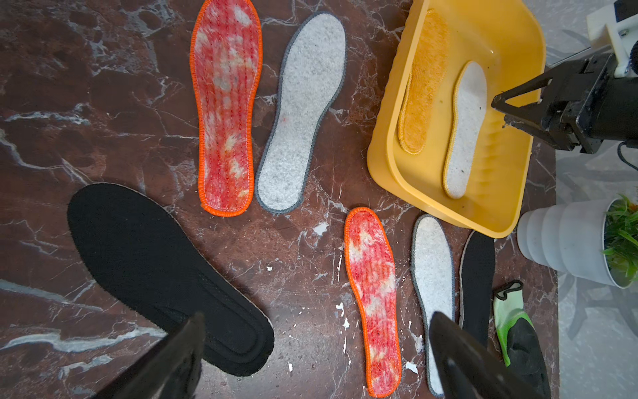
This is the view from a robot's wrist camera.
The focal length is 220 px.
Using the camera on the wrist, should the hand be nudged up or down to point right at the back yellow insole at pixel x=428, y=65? up
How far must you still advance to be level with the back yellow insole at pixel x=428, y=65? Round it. 34 cm
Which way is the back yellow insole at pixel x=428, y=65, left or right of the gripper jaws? right
